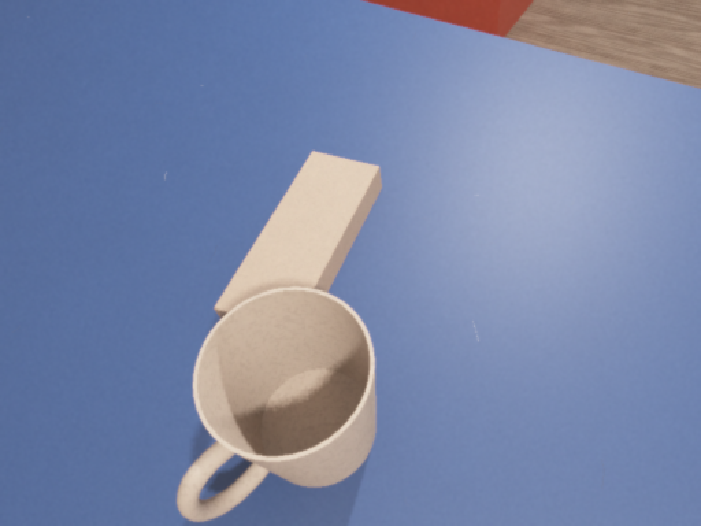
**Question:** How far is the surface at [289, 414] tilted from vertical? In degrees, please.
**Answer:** 90

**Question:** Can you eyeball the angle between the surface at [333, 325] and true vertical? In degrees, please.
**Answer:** 5

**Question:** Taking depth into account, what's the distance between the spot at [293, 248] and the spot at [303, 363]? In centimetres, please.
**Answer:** 8.1

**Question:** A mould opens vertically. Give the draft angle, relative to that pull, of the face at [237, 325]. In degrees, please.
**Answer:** 5

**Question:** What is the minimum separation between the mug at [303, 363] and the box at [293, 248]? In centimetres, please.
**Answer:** 1.4

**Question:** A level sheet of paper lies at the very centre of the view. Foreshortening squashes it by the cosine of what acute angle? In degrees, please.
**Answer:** 35

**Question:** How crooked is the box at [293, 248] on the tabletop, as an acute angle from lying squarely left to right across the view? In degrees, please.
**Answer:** 66

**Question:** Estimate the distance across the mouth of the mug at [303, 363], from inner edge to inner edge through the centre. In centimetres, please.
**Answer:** 8.2

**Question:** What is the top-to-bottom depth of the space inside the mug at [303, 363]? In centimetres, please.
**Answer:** 8.4

